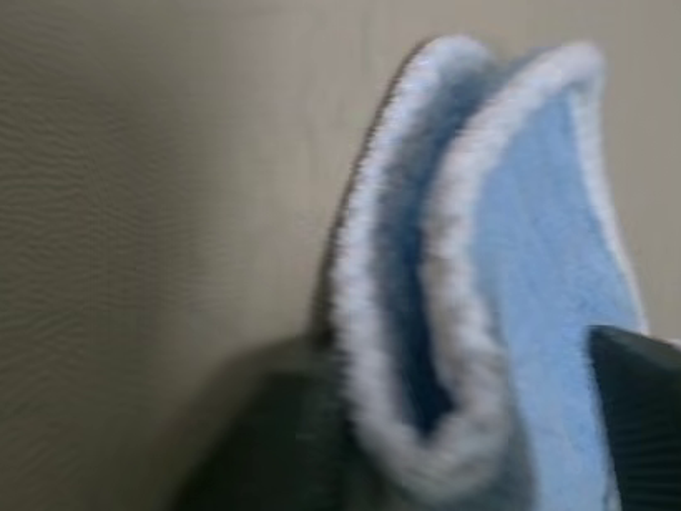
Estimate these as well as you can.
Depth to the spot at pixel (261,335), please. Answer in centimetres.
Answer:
Maybe 8.8 centimetres.
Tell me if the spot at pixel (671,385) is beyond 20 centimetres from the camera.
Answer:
no
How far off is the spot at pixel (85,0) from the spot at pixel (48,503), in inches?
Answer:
Roughly 2.0 inches in a straight line.
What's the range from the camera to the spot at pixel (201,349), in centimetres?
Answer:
I'd estimate 8.0 centimetres.
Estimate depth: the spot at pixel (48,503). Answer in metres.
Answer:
It's roughly 0.066 metres from the lens.
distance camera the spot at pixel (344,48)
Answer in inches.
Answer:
It's roughly 4.0 inches from the lens.
